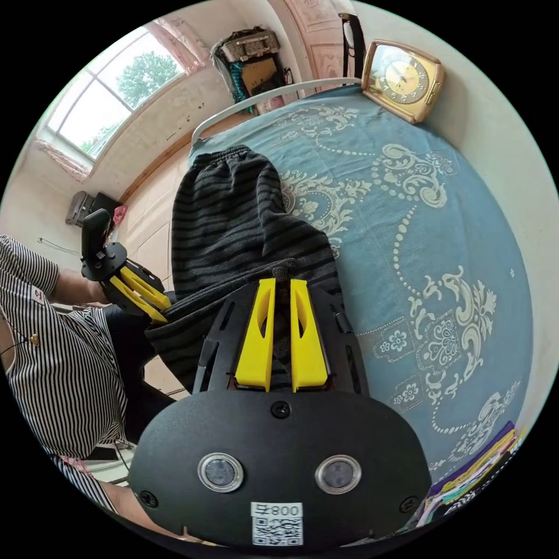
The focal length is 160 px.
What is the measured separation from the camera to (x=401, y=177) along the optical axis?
32.7 centimetres

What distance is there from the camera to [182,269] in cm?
39.3

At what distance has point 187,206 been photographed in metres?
0.428

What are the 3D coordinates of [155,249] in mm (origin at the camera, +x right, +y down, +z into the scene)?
(-1409, -391, 1477)

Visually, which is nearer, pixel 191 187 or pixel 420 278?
pixel 420 278

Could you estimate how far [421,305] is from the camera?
0.892ft

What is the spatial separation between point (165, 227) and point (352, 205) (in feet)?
6.341

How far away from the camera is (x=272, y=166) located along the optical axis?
375 mm

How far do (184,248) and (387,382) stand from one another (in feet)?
1.967

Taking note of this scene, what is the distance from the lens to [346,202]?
0.361 m

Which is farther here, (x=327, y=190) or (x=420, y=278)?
(x=327, y=190)

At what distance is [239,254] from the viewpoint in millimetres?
366

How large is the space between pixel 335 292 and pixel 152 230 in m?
2.258

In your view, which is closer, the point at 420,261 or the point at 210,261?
the point at 420,261

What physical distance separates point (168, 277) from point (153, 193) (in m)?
1.786

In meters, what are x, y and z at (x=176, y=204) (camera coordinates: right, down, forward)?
(-0.325, -0.246, 0.407)

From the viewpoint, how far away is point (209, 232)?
0.410 meters

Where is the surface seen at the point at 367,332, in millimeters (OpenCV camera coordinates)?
(175, 98, 297)

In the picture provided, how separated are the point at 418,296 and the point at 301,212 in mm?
339

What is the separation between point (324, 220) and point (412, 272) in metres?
0.239

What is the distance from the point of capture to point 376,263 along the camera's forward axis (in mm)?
317
